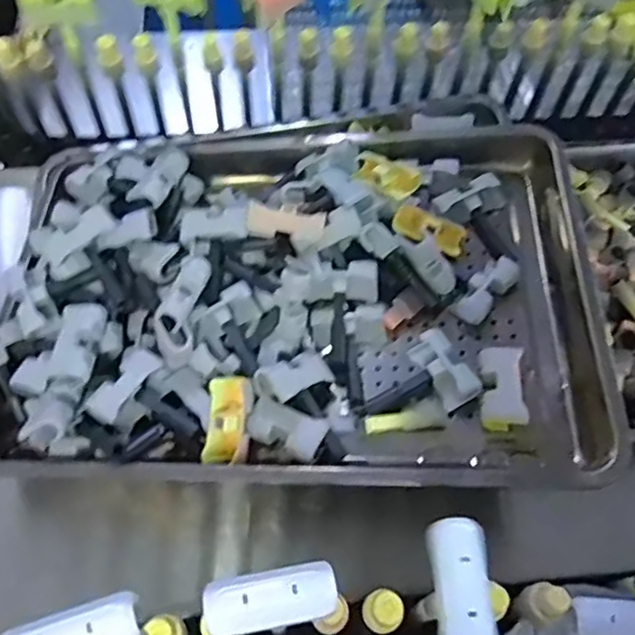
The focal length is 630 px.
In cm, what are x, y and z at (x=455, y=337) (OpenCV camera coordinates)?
(13.9, 1.9, 63.6)

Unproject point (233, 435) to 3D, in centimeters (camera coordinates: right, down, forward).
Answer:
(-7.5, 10.5, 56.8)

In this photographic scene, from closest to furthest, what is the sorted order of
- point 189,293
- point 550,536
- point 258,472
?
point 258,472
point 189,293
point 550,536

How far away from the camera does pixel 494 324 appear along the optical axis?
632mm

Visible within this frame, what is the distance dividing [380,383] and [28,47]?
53.5 centimetres

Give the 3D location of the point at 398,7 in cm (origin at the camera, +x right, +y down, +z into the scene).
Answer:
(12.3, -46.9, 92.3)

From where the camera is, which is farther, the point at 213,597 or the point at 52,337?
the point at 52,337

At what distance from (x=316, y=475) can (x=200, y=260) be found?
23.2 cm

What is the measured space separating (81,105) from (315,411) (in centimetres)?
48.3

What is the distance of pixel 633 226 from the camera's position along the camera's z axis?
0.756 meters

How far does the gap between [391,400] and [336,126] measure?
0.382 meters

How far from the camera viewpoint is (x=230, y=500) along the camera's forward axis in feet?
2.193

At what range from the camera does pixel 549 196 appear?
2.231 ft

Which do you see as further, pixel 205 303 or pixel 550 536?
pixel 550 536

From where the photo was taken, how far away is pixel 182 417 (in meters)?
0.580

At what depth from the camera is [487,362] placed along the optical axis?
0.586 m

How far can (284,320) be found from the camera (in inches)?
24.23

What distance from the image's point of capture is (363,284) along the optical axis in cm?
63.1

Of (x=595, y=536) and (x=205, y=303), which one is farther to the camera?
(x=595, y=536)

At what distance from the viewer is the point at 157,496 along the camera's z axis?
675 millimetres

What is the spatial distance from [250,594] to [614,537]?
0.651m

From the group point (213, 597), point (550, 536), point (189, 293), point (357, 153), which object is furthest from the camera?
point (550, 536)

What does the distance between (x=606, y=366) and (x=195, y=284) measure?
0.376 meters
